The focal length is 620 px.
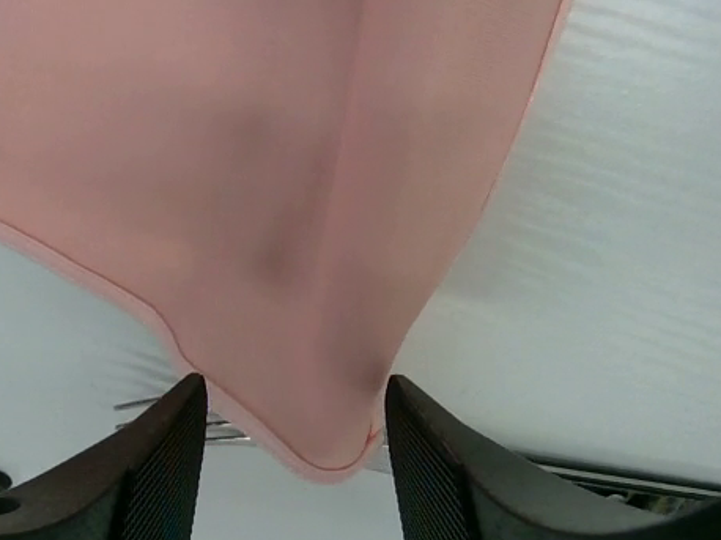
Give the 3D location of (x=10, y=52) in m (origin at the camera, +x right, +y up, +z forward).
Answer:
(-0.096, 0.060, 0.165)

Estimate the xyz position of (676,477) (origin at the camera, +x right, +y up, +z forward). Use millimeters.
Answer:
(96, -64, 192)

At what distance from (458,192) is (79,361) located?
0.141 metres

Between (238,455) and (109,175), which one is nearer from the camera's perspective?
(109,175)

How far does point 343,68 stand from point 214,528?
177 mm

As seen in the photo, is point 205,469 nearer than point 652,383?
No

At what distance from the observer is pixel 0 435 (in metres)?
0.229

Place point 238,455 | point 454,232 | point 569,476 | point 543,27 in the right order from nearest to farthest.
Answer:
point 543,27, point 454,232, point 569,476, point 238,455

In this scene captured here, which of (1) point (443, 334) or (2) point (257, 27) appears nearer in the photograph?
(2) point (257, 27)

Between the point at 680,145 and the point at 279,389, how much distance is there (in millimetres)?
128

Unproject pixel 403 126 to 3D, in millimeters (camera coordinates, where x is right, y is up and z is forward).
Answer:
(11, 36, 159)

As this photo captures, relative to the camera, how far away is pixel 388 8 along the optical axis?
0.490ft

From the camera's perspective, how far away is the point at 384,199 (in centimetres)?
16.8

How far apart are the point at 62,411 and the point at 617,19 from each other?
0.213 metres

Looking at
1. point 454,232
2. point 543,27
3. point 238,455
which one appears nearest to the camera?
point 543,27

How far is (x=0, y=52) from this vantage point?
16.5 cm

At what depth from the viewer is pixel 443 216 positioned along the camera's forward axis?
0.168 meters

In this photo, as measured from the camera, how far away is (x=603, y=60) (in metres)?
0.150

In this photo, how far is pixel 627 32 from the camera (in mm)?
147

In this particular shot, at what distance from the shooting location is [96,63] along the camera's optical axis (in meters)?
0.164

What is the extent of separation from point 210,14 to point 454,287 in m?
0.096

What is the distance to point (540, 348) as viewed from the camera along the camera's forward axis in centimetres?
18.1

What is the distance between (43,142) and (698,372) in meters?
0.197
